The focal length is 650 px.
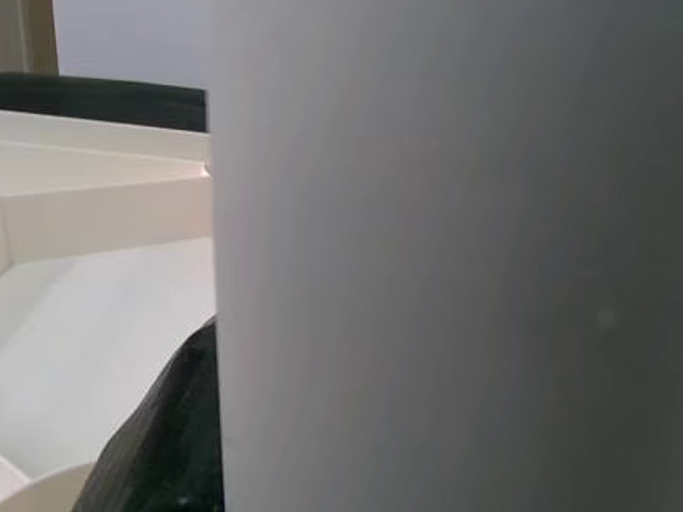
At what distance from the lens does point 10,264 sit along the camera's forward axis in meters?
0.383

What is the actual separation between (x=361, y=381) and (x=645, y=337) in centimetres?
2.2

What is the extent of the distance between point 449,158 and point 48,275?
1.238 ft

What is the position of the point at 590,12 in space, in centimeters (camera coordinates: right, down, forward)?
(1.6, -1.6, 4.2)

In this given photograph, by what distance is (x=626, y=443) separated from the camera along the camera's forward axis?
5.4 cm

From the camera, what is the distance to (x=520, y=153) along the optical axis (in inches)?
1.78

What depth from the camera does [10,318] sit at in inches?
13.38

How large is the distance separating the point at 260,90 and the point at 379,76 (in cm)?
1.0

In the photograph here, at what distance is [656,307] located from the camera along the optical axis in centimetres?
4.9

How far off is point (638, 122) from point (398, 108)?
0.053 ft

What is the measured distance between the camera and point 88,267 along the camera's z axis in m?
0.389

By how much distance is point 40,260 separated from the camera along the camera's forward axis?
390 millimetres

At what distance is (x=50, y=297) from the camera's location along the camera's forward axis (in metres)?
0.360

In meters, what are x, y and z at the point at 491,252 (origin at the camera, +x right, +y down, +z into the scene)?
(0.011, 0.000, 0.048)

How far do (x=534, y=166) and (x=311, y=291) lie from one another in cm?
2.0

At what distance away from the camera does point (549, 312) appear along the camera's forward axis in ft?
0.161

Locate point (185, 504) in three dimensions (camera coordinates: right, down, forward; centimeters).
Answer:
(-1.4, 2.2, 5.9)
